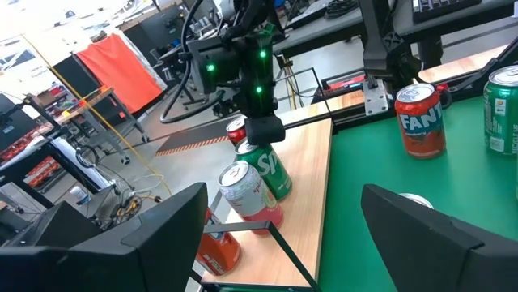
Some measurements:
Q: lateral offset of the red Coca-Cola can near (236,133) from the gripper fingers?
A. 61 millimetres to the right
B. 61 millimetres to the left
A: B
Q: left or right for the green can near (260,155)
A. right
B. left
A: B
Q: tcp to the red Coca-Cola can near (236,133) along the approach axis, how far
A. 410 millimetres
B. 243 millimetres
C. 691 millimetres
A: A
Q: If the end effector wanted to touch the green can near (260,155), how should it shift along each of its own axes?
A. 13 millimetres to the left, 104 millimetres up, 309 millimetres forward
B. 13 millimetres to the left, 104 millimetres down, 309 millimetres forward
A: B
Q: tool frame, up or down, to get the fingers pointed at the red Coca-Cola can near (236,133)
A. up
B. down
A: B
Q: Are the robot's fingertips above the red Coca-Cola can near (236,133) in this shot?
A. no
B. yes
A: A
